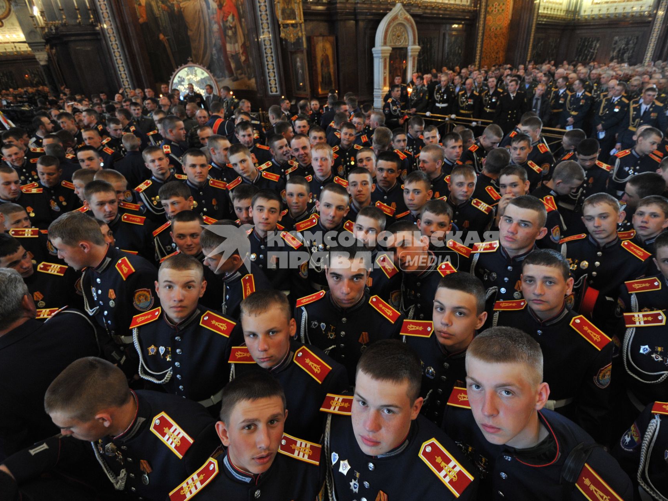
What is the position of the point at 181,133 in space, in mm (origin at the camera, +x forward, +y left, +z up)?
(7441, 3235, 2488)

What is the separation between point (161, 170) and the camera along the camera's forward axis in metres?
5.39

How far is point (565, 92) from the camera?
11370 mm

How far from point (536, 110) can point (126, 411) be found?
14336mm

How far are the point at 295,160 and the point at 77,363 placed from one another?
5774 millimetres

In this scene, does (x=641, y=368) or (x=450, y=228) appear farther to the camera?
(x=450, y=228)

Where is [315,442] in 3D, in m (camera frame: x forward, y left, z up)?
(2.45, 0.13, -1.37)

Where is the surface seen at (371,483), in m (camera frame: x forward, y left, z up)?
(1.77, -0.20, -1.21)

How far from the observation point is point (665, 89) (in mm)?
11218

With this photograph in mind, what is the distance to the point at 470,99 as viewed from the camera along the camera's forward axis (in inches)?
468

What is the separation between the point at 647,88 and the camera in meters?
8.31

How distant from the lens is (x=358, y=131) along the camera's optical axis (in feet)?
27.7

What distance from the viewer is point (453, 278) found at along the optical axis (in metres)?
2.40

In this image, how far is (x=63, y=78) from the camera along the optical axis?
1502 centimetres

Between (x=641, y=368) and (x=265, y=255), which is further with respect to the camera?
(x=265, y=255)

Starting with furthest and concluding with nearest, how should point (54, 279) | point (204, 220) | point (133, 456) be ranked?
point (204, 220), point (54, 279), point (133, 456)

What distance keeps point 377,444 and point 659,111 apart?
11.2m

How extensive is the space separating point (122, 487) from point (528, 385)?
2334 millimetres

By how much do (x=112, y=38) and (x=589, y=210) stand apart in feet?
56.1

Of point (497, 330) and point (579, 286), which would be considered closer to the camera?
point (497, 330)

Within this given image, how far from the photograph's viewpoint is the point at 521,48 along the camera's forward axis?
19103mm

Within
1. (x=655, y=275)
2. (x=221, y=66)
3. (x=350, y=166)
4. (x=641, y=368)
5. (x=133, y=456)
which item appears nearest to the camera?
(x=133, y=456)

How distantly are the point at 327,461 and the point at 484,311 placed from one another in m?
1.46
